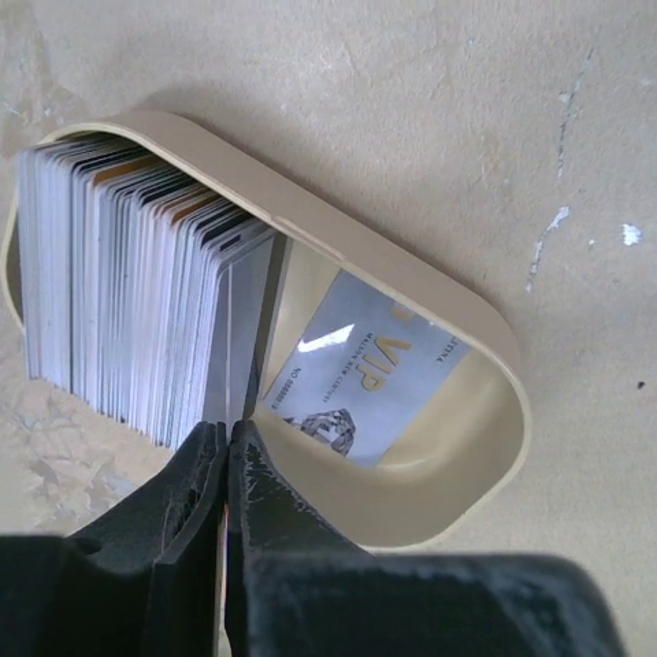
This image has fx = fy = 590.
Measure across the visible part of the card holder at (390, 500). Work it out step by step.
True size: about 16.0 cm
Edges: (199, 126), (472, 508)
Size in pixels = sqrt((472 - 199)^2 + (508 - 126)^2) = 470 px
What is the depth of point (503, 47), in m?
0.17
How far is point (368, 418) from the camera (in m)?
0.24
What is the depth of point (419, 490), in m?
0.24
